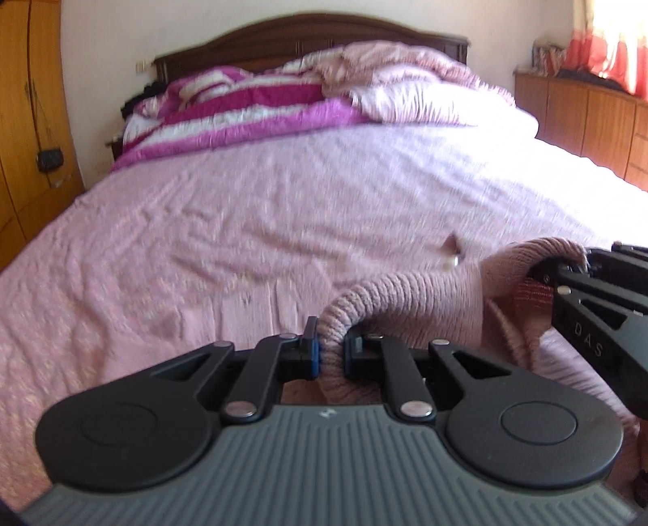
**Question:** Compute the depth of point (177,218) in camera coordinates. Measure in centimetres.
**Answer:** 46.0

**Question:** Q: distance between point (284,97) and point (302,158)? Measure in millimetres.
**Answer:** 830

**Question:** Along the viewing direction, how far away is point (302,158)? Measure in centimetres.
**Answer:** 71.3

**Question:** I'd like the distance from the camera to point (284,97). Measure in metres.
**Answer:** 1.339

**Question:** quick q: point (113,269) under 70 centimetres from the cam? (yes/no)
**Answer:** yes

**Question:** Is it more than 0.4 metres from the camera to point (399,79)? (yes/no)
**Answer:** yes

